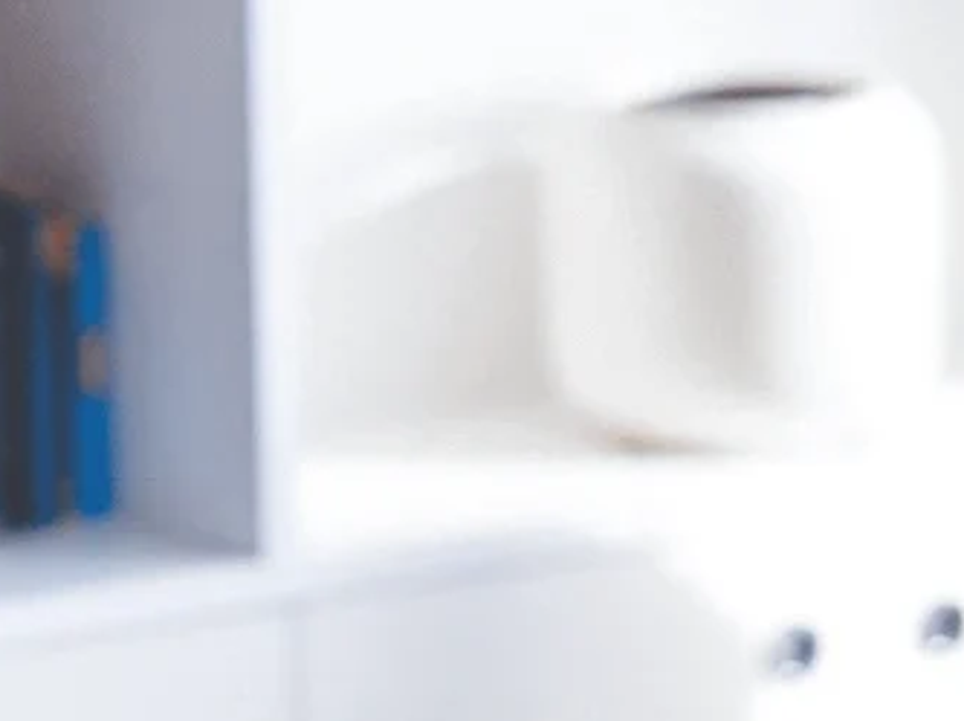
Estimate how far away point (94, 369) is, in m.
4.365
